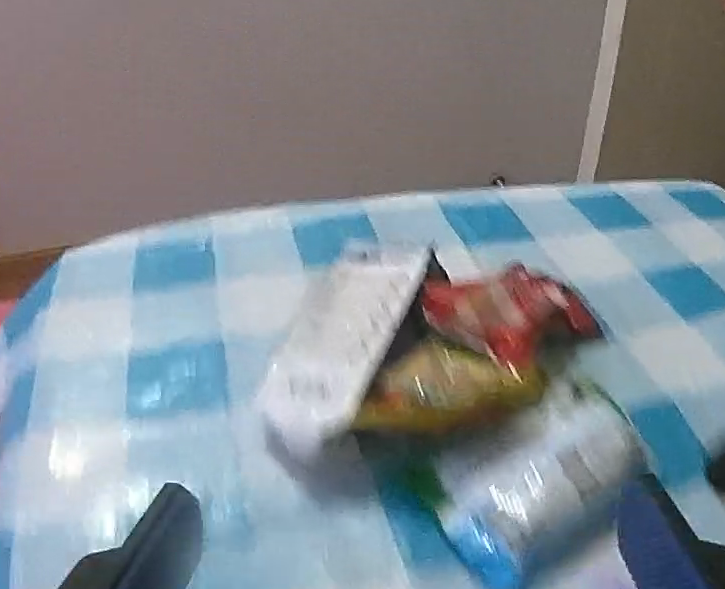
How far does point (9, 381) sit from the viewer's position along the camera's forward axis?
13.04 inches

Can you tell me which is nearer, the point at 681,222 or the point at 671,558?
the point at 671,558

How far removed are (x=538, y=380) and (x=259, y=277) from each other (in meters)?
0.189

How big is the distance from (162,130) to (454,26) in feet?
2.353

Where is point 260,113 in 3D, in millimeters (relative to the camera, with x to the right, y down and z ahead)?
(-239, -418, 1367)

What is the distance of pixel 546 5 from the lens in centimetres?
134.0

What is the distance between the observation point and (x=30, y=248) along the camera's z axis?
1412 mm

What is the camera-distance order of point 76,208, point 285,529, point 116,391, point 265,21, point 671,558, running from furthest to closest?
point 76,208, point 265,21, point 116,391, point 285,529, point 671,558

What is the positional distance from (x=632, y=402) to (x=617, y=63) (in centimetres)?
93.0

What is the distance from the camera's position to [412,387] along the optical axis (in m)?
0.261

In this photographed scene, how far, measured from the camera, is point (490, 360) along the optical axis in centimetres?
29.4

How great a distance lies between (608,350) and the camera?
33.9 centimetres

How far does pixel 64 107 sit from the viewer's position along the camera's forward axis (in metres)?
1.239

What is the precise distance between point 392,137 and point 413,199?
3.446ft

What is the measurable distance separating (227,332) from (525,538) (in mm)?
204

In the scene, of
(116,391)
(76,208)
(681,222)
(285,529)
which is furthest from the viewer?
(76,208)

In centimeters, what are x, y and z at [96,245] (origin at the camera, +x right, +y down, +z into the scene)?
(-19.5, -3.7, 42.0)

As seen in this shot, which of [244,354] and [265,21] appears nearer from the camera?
[244,354]

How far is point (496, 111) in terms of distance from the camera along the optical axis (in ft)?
4.896

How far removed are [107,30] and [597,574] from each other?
134.0cm

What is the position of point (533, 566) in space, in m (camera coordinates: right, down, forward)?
(0.069, 0.112, 0.228)

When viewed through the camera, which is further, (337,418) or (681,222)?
(681,222)

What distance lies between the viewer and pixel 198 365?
326 mm
